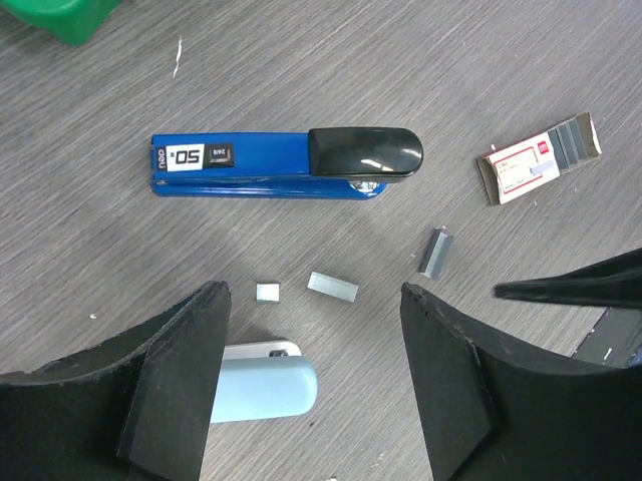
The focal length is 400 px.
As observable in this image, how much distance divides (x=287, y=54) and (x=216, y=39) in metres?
0.046

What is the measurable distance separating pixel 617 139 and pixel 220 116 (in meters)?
0.360

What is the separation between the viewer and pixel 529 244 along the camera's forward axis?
0.326 metres

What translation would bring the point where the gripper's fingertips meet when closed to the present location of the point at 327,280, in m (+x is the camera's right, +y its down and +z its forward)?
(0.007, 0.007, 0.115)

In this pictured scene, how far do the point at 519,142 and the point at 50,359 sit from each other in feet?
1.182

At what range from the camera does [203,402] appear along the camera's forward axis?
0.381ft

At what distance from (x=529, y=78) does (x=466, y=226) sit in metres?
0.142

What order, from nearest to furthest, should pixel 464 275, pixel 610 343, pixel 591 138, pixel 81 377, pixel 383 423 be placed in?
pixel 81 377
pixel 383 423
pixel 464 275
pixel 591 138
pixel 610 343

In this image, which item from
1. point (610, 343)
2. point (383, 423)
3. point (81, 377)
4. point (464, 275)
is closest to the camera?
point (81, 377)

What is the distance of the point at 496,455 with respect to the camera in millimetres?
72

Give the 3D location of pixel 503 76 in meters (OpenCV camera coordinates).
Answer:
(0.148, -0.135, 0.318)

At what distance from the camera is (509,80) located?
1.050 feet

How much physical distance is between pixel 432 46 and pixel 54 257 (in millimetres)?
290

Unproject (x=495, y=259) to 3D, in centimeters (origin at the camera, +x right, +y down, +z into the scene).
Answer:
(13.8, 1.3, 31.4)

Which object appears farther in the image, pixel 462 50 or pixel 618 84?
pixel 618 84

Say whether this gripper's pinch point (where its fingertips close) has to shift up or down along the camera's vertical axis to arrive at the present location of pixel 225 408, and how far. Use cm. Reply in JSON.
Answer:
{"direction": "down", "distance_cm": 6.4}

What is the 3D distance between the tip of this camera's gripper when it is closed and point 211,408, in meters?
0.053

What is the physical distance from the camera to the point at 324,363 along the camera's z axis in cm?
26.5

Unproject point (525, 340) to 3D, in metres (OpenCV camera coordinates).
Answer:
(0.168, 0.081, 0.324)

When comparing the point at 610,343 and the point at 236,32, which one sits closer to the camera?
the point at 236,32

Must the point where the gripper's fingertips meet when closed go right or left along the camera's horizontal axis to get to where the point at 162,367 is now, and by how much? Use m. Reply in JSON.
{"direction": "left", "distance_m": 0.032}

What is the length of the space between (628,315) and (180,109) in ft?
1.388

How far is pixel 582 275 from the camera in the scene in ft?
0.516

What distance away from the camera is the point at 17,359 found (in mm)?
206

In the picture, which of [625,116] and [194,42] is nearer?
[194,42]

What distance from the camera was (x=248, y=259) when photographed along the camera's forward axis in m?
0.248

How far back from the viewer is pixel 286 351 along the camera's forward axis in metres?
0.248
